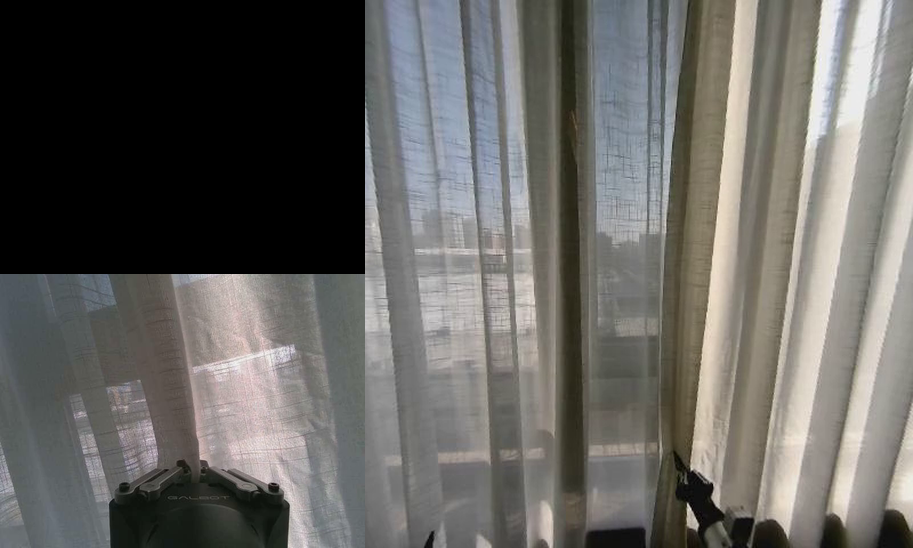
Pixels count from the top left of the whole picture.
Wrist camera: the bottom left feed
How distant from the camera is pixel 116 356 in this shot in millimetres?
214

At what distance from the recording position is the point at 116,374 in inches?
8.44

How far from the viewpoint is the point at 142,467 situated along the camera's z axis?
23.1 cm

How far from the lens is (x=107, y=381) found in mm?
218

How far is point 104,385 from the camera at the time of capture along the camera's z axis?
8.65 inches

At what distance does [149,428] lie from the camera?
0.769 ft

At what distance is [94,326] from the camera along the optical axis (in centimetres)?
21.3

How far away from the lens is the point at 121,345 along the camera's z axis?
0.211 m

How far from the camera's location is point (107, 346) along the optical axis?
212 millimetres
